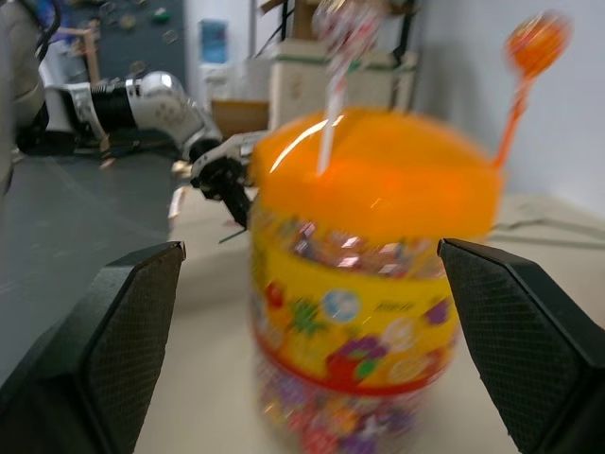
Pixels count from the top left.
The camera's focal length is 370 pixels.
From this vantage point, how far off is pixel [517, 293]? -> 2.7 inches.
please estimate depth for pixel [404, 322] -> 7.1 inches.
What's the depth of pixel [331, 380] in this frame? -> 7.9 inches.
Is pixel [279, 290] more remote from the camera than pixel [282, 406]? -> No.
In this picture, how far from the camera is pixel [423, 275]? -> 6.8 inches.
